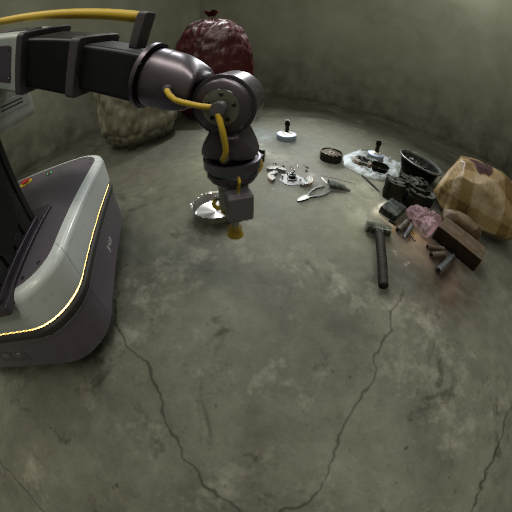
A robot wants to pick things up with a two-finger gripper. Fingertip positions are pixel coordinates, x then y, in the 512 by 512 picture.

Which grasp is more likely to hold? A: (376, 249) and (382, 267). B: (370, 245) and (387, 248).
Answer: B

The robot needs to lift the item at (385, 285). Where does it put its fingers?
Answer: [[370, 250], [388, 252]]

